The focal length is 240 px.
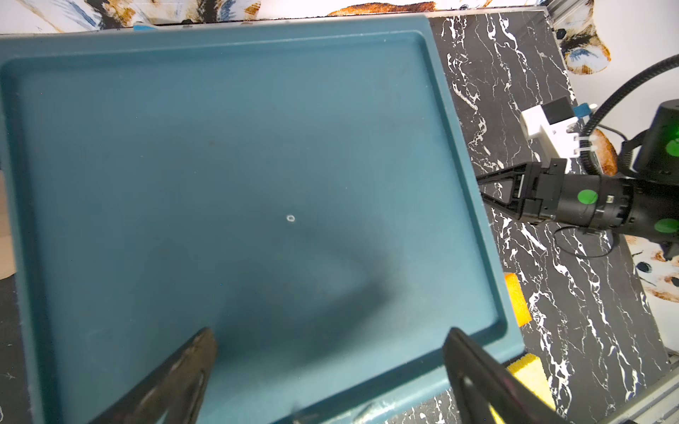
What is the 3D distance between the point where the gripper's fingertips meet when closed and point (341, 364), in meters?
0.014

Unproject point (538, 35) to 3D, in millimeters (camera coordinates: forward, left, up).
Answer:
(479, -419, 326)

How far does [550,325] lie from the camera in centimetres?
39.6

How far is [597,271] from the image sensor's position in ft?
1.417

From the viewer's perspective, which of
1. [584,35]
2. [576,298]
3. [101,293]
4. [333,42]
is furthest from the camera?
[584,35]

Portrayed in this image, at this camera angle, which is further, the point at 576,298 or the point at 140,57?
the point at 576,298

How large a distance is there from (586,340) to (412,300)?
0.526 meters

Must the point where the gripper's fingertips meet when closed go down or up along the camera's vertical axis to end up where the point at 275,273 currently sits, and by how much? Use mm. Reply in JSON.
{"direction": "up", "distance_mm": 23}

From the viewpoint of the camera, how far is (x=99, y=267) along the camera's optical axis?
91 mm

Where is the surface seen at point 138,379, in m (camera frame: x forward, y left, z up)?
(0.087, 0.071, -0.059)

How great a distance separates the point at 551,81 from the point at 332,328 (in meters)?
0.639

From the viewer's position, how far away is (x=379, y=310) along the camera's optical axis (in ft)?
0.352

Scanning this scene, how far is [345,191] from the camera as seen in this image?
117 mm

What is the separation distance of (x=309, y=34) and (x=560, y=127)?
329 mm

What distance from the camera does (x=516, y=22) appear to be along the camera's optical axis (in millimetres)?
470

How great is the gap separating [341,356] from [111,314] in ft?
0.296

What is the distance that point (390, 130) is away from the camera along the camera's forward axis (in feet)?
0.414

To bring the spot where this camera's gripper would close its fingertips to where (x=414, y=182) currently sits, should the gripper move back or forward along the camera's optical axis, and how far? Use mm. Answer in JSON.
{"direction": "forward", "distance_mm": 28}

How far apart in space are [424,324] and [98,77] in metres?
0.179

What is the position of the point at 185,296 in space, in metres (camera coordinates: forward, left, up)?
(0.095, 0.059, -0.034)

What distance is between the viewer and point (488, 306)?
4.68 inches

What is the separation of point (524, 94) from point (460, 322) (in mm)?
519

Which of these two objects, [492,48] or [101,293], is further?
[492,48]

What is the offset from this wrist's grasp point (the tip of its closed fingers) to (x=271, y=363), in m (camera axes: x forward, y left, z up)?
(0.000, 0.024, -0.009)

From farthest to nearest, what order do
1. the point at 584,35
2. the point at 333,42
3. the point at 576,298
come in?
the point at 584,35 > the point at 576,298 > the point at 333,42

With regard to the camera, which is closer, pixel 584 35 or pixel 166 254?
pixel 166 254

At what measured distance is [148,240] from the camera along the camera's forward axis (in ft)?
0.318
